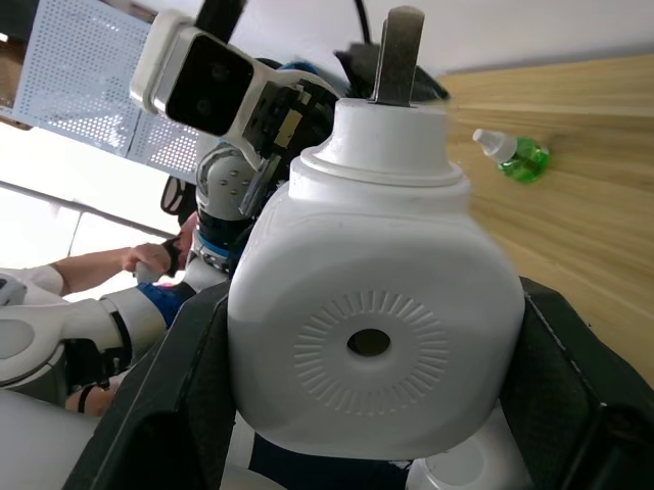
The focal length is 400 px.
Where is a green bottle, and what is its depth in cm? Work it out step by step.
Position in the image: (521, 158)
Edge pixels: (473, 134), (543, 169)
Apparent size = √((543 − 473)² + (169 − 134)²) = 78 px
Actual size ≈ 7.9 cm
Depth = focal length × actual size ÷ apparent size = 400 × 7.9 ÷ 78 = 40.5 cm
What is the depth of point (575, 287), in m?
0.328
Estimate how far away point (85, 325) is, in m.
0.290
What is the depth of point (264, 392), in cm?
8.0
